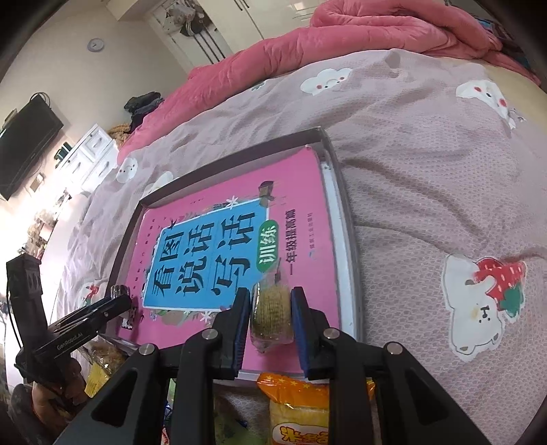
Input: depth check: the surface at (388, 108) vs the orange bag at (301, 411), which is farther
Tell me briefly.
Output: It would be the surface at (388, 108).
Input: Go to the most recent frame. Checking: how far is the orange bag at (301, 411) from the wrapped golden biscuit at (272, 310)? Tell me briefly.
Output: It's about 57 millimetres.
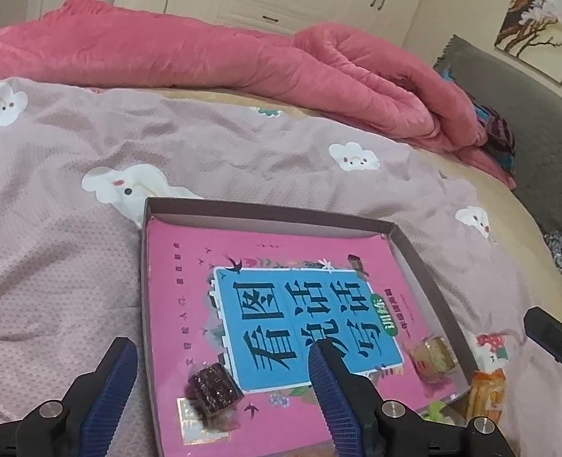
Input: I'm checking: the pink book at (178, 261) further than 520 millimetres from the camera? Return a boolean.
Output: false
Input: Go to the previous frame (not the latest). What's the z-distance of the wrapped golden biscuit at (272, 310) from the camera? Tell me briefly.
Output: About 110 millimetres.
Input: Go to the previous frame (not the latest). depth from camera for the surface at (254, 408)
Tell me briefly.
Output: Around 118 millimetres.
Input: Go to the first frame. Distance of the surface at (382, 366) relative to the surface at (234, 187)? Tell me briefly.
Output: Estimated: 233 millimetres.
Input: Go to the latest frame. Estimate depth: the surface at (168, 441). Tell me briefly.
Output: About 161 millimetres from the camera.
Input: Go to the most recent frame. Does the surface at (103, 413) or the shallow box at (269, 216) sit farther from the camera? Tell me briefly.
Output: Probably the shallow box at (269, 216).
